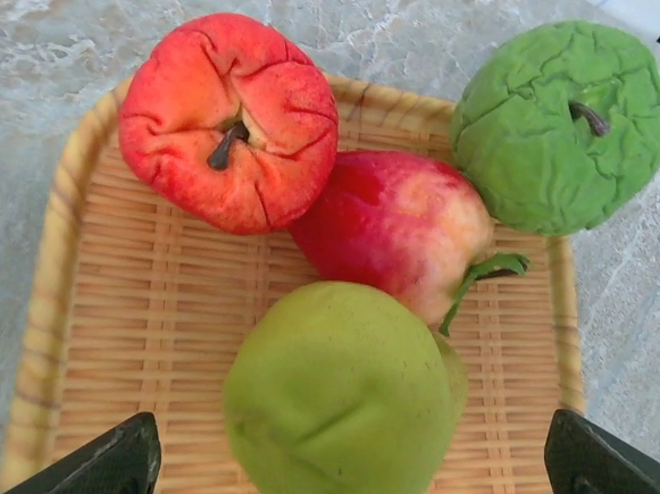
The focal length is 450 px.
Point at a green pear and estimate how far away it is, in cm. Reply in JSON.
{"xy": [341, 415], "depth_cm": 10.1}
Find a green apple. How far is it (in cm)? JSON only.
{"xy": [562, 119], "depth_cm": 13.2}
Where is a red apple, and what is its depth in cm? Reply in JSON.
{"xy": [233, 119], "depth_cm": 11.4}
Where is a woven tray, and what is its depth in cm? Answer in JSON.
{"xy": [81, 295], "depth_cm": 13.5}
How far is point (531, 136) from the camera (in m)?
0.132
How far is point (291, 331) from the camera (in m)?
0.110
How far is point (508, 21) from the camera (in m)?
0.245
